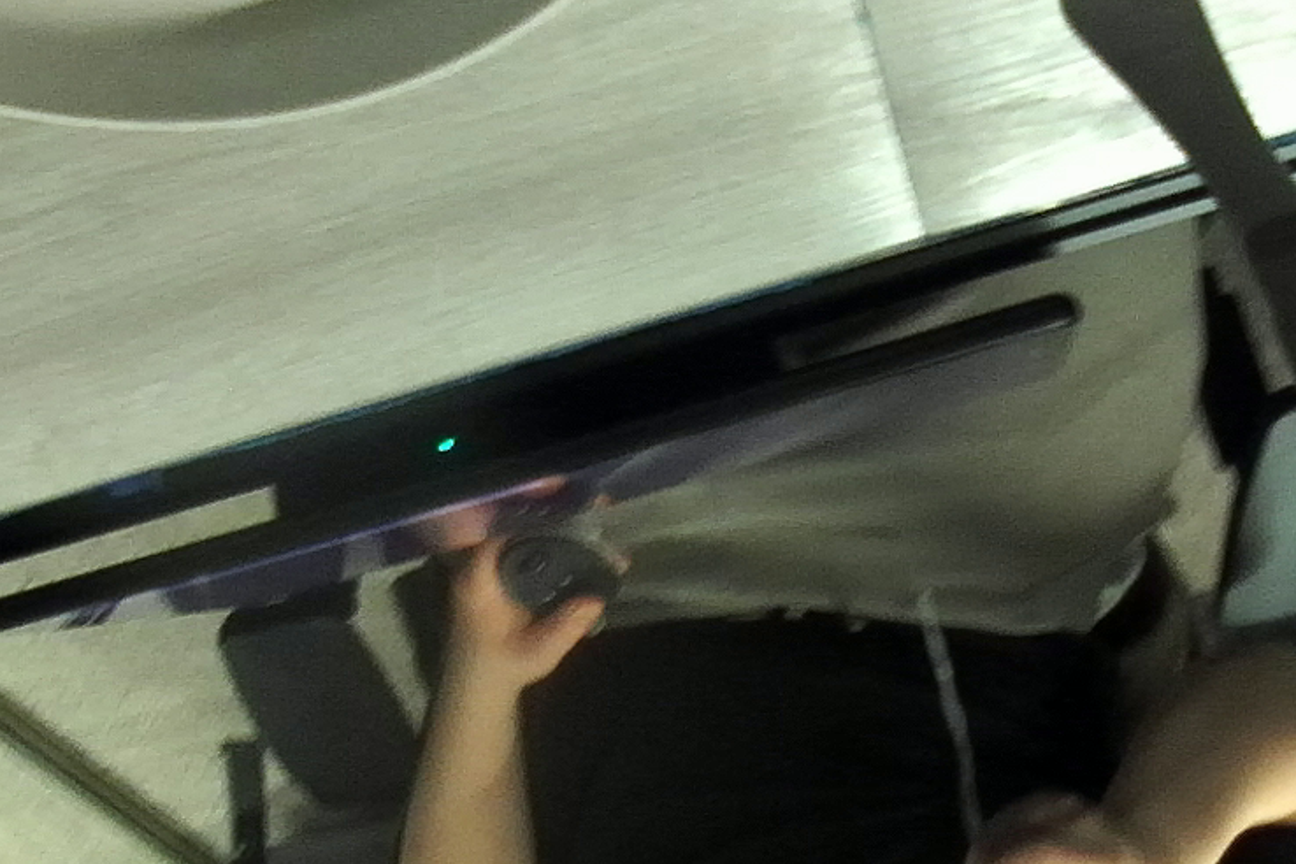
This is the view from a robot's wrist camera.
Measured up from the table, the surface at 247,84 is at 19 millimetres.
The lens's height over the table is 386 millimetres.
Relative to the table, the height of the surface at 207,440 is 0 millimetres.
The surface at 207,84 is 18 millimetres above the table.
